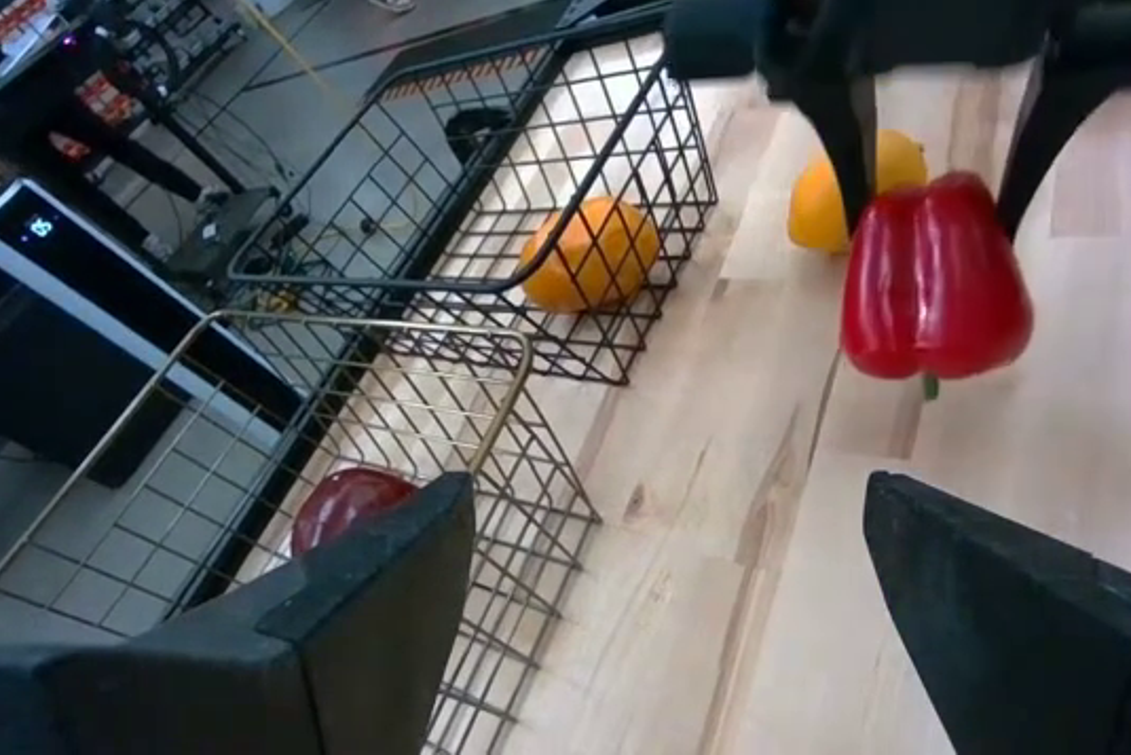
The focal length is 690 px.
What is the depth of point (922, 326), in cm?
24.8
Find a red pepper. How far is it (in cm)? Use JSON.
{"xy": [935, 320], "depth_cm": 24.5}
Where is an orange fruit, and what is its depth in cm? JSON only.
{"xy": [592, 250], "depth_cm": 40.6}
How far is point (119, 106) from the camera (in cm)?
316.0
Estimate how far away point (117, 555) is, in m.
2.066
